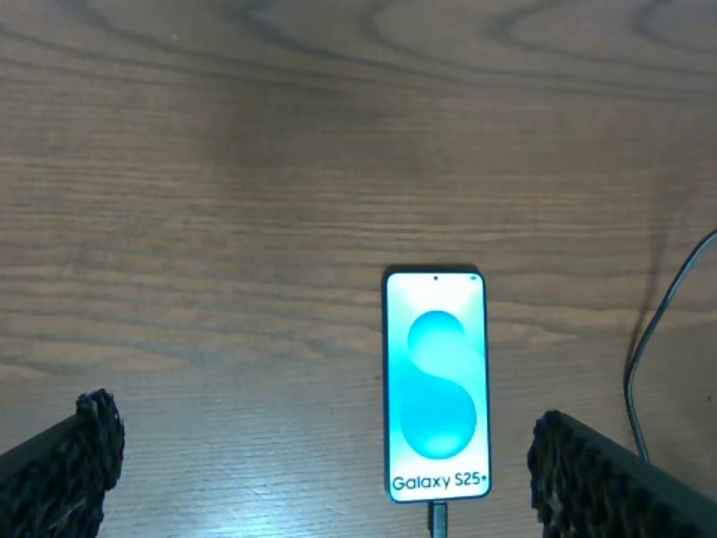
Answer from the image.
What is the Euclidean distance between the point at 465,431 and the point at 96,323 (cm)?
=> Straight line: 25.8 cm.
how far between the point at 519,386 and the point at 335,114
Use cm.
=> My estimate is 24.0 cm.
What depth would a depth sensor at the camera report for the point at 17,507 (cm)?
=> Its depth is about 6.5 cm.
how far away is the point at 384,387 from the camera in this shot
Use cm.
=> The point at 384,387 sits about 33.9 cm away.
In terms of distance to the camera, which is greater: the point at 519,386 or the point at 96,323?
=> The point at 519,386 lies farther out.
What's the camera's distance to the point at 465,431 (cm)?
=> Looks like 34.3 cm.
